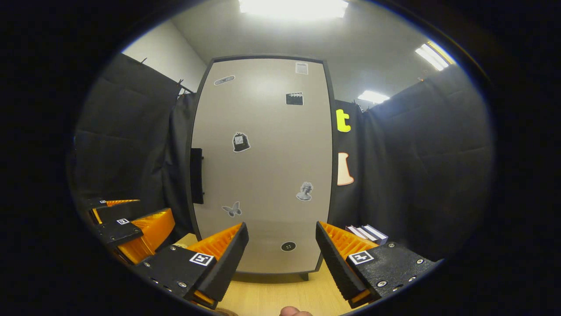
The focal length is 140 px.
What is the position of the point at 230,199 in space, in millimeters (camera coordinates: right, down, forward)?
(-125, 107, 316)

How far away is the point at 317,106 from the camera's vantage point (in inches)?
13.16

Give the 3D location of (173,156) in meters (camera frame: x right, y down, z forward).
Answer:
(-0.772, -0.036, 0.794)

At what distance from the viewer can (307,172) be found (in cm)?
32.9

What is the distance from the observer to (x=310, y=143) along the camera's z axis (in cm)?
33.1

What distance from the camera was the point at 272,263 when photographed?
318 millimetres

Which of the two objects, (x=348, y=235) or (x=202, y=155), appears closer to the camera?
(x=348, y=235)

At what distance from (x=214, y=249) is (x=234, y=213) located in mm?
250

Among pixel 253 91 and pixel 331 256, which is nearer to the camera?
pixel 331 256

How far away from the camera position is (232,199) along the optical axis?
31.7 centimetres

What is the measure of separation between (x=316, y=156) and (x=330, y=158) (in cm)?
3.8

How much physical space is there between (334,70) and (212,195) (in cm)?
260.1

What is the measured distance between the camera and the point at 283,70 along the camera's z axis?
333mm

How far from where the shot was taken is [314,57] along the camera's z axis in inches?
13.40

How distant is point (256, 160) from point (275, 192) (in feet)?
0.314

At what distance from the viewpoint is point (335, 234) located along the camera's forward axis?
11.1 cm

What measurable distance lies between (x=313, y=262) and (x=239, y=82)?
64.7 cm

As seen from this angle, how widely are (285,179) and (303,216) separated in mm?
117

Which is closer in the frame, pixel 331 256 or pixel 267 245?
pixel 331 256

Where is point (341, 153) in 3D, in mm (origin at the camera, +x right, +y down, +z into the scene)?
(443, -67, 974)

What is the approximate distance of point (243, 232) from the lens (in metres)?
0.134
